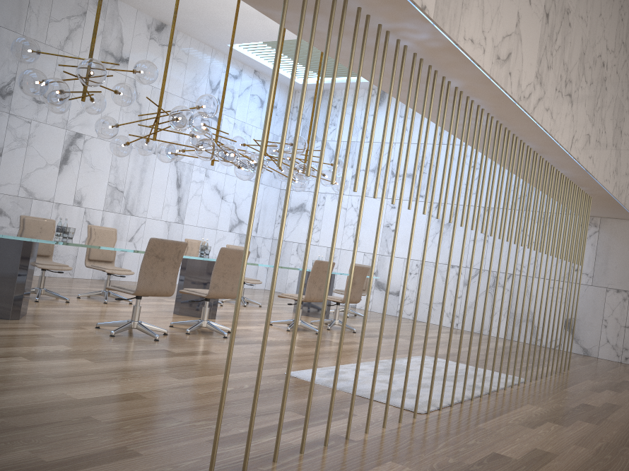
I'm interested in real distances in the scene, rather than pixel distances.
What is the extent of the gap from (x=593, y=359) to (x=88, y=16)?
1046 centimetres

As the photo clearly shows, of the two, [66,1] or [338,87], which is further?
[338,87]

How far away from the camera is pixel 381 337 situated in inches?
159

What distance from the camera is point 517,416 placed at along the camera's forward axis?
206 inches

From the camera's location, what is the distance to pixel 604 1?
703 centimetres

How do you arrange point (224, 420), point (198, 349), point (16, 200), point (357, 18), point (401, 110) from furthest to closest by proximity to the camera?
point (401, 110)
point (16, 200)
point (198, 349)
point (224, 420)
point (357, 18)

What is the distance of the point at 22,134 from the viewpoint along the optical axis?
9944 millimetres

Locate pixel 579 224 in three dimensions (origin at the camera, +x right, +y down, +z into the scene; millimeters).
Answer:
(3525, -151, 8330)

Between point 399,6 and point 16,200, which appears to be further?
point 16,200

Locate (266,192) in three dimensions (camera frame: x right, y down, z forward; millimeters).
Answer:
(-1148, -1039, 15069)

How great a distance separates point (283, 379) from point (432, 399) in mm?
1261

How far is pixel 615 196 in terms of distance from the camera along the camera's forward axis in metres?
8.86

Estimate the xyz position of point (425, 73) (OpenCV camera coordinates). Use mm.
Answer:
(805, -1183, 4533)

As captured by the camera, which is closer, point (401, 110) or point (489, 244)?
point (489, 244)

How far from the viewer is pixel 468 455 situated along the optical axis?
3.86m

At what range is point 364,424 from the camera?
4.24m

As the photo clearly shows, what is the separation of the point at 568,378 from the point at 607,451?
12.0 feet

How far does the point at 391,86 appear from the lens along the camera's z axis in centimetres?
379

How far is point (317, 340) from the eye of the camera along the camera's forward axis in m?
3.44

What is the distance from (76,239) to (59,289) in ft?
8.99

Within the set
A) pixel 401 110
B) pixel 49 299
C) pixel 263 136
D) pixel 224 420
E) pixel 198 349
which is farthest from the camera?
pixel 401 110

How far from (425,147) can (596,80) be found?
12.8ft

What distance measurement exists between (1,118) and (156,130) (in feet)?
11.6
